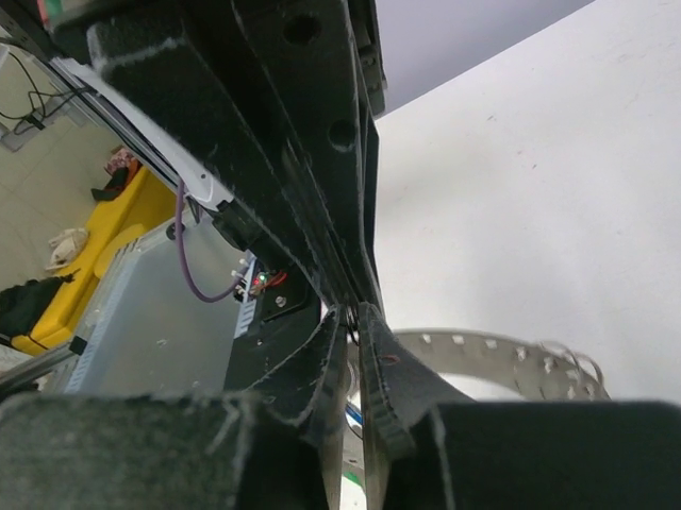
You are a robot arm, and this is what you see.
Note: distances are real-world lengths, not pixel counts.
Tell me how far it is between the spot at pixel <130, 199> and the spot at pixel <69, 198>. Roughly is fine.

Roughly 52 centimeters in a straight line.

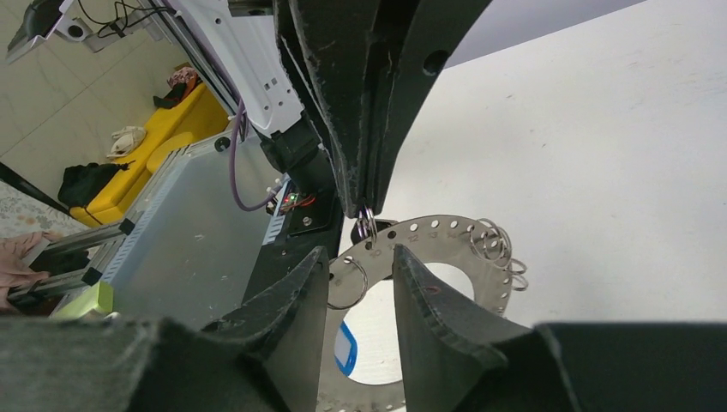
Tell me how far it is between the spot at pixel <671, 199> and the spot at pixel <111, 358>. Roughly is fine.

Roughly 45 centimeters in a straight line.

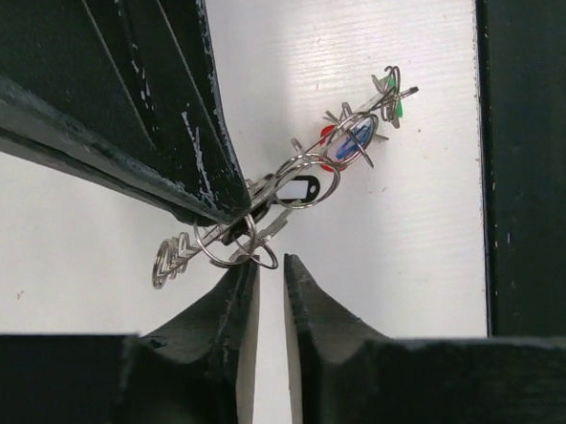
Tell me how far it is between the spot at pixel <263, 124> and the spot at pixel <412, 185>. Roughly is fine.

Roughly 12 centimeters in a straight line.

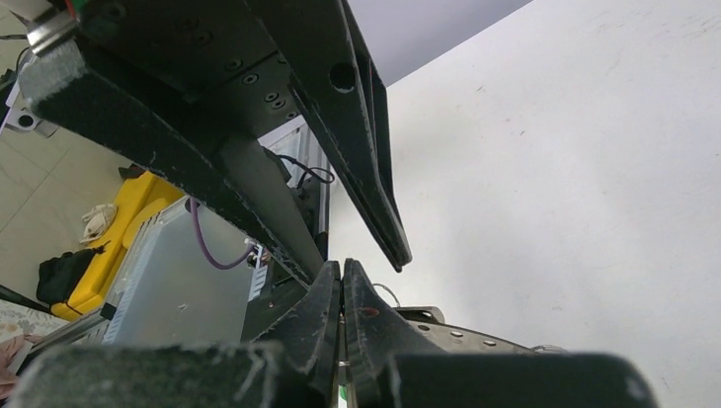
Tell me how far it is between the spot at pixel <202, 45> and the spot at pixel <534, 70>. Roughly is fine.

Roughly 53 centimeters in a straight line.

